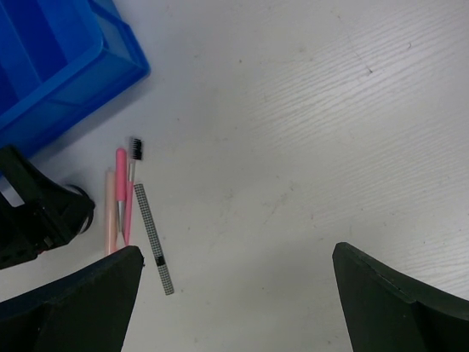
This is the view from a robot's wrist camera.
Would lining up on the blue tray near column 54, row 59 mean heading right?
No

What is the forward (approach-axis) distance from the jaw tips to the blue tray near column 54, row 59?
26.9 cm

